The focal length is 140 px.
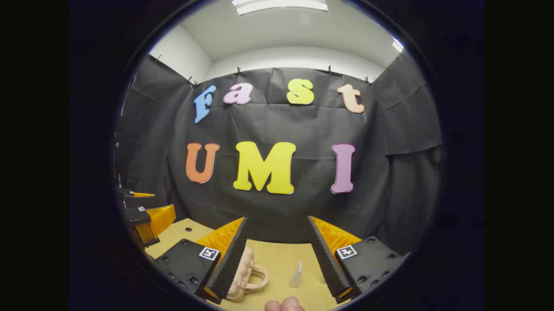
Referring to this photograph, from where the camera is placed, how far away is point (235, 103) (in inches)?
37.58

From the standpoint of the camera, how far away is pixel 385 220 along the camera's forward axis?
2.369ft

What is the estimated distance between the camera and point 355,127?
2.631 feet

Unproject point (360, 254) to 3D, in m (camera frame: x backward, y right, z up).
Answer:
(-0.061, 0.055, -0.062)

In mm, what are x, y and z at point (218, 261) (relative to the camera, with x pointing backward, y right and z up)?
(-70, -37, -70)

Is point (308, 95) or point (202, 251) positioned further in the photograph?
point (308, 95)

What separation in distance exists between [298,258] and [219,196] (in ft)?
2.294

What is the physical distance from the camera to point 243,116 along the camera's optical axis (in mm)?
924

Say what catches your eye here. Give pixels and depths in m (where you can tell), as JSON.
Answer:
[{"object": "small clear bottle", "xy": [297, 274]}, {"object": "counter", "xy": [281, 259], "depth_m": 0.625}]

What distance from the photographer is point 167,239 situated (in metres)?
0.596

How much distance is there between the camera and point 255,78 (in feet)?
3.106

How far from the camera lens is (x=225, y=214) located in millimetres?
929

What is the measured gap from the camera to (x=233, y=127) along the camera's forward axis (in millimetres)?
945

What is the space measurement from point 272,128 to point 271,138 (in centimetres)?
8.1

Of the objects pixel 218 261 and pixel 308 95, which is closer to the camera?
pixel 218 261

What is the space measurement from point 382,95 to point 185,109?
5.974ft

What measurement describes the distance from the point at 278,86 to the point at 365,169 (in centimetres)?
89.9
